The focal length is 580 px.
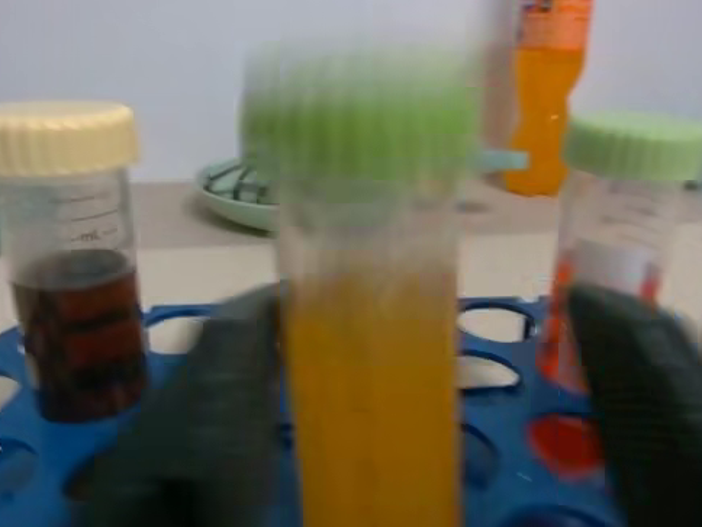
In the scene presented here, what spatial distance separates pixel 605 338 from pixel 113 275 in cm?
11.3

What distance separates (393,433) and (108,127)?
9.3 cm

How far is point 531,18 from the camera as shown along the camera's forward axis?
1.589 ft

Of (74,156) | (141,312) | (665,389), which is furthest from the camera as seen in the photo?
(141,312)

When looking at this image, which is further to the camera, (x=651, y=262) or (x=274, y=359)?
(x=651, y=262)

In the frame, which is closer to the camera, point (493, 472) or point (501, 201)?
point (493, 472)

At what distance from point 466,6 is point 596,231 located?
464 mm

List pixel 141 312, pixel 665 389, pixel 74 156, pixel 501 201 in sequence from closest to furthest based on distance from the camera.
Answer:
pixel 665 389, pixel 74 156, pixel 141 312, pixel 501 201

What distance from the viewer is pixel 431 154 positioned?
0.081m

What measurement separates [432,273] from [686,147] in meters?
0.084

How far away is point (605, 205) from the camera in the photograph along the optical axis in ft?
0.463

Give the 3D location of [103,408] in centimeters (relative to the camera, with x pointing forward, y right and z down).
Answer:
(14.9, -6.3, 3.7)

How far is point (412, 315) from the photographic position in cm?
8.8

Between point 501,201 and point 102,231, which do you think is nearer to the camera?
point 102,231

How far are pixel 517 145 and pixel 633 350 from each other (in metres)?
0.474

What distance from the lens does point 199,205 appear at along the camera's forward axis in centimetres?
48.7

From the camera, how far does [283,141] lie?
82mm

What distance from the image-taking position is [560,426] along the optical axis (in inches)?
5.88

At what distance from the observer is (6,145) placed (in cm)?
12.1

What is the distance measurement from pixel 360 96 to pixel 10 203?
0.299 ft

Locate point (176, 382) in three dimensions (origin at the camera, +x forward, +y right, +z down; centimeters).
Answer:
(7.3, -2.2, 1.5)

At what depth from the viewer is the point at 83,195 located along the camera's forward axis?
132 millimetres

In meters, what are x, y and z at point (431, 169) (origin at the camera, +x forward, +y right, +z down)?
(0.082, 0.012, -0.014)
